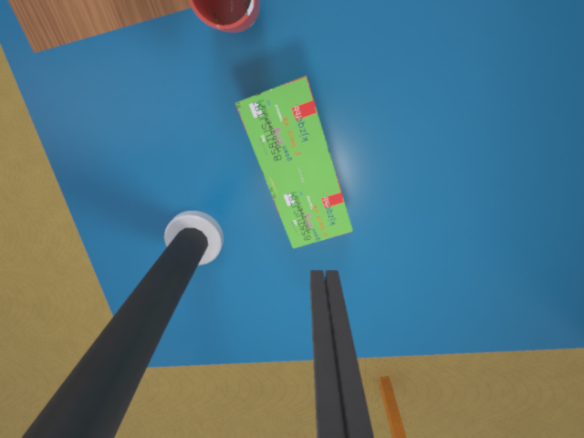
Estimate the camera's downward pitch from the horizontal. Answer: roughly 66°
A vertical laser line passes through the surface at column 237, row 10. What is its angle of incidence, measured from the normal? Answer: roughly 0°
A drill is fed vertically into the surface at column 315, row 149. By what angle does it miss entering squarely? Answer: roughly 0°
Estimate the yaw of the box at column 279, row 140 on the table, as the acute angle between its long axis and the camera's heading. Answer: roughly 23°
